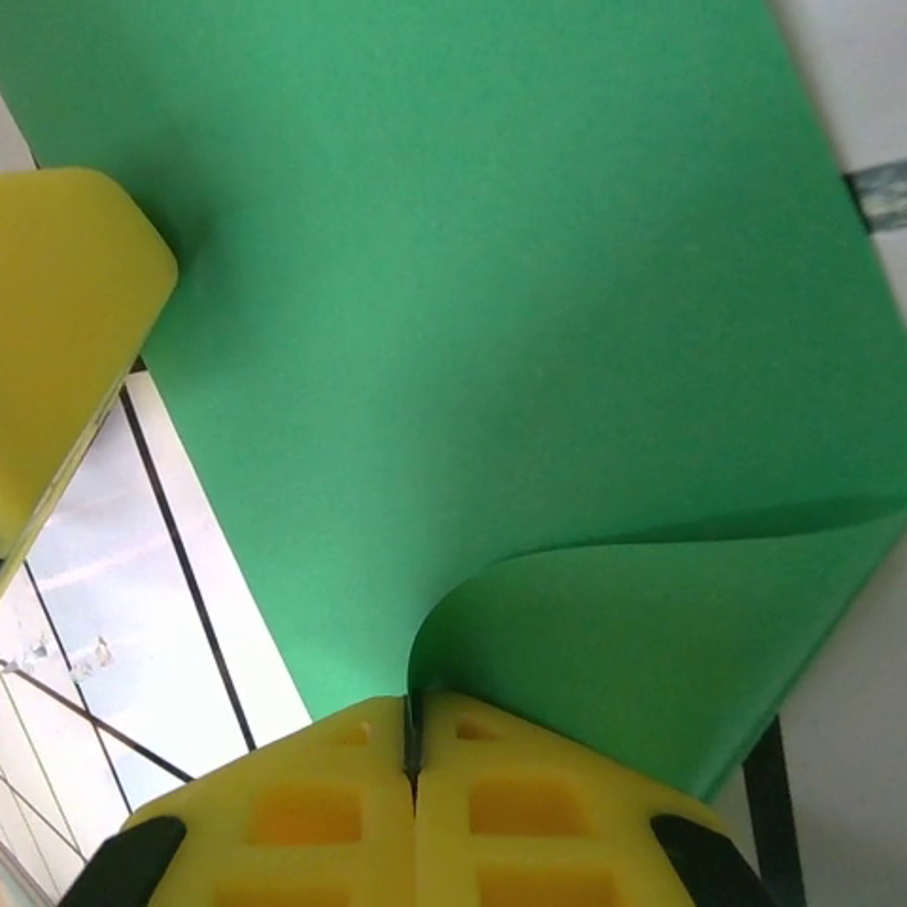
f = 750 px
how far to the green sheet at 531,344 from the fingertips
53 mm
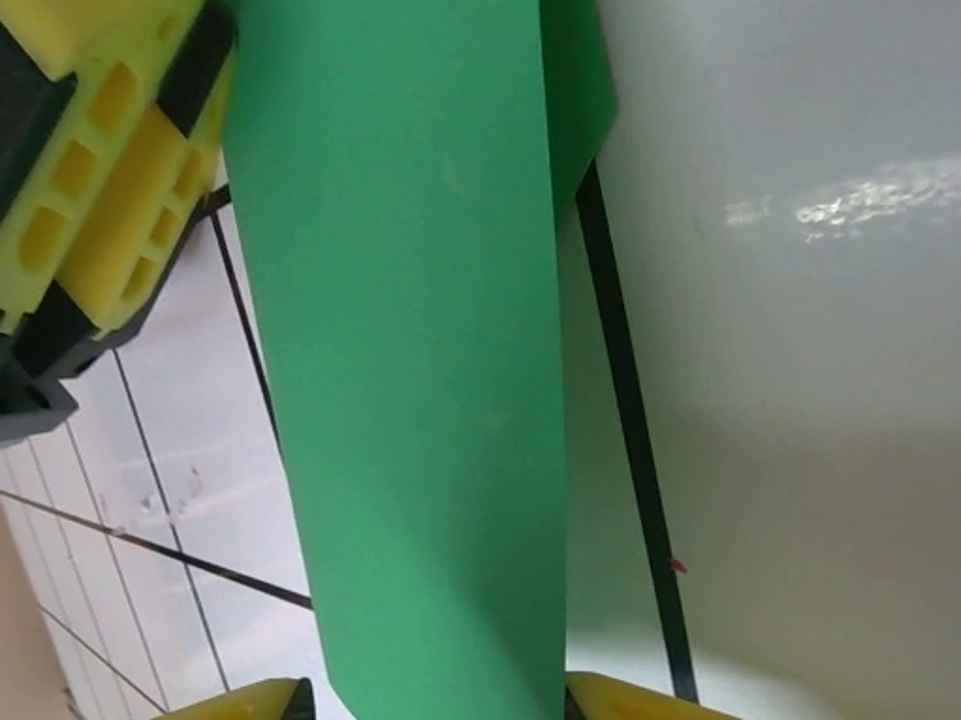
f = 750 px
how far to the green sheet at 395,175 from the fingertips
70 mm
